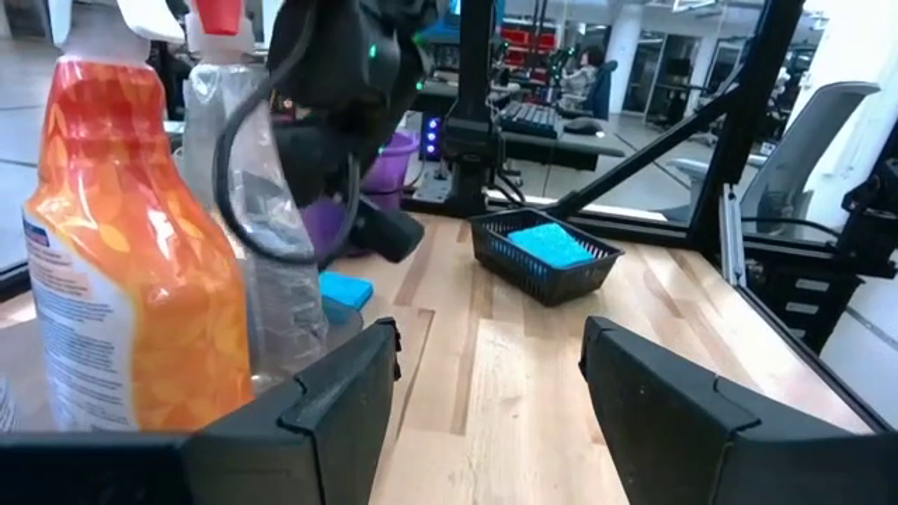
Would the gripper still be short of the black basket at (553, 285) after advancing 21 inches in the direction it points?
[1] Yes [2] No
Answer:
[2] No
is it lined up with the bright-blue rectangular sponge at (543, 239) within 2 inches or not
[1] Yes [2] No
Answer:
[2] No
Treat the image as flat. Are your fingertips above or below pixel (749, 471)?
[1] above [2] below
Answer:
[1] above
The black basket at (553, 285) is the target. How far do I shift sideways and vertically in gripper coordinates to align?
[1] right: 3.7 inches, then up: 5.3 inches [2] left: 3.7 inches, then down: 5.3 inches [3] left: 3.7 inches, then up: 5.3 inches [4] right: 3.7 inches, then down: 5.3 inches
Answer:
[4] right: 3.7 inches, then down: 5.3 inches
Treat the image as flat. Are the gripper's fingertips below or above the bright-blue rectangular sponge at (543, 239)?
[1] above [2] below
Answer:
[2] below
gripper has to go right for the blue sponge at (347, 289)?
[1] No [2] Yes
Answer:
[1] No
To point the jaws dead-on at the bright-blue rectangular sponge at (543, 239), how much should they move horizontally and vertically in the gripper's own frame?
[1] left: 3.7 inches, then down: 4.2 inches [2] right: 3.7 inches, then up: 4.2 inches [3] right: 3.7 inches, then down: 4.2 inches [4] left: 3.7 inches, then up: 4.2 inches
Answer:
[3] right: 3.7 inches, then down: 4.2 inches
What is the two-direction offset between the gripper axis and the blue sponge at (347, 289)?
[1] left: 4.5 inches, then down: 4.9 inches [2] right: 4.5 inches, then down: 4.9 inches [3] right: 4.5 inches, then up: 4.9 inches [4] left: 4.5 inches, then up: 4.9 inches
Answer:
[1] left: 4.5 inches, then down: 4.9 inches
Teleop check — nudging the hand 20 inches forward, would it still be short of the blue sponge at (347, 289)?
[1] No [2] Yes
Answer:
[1] No
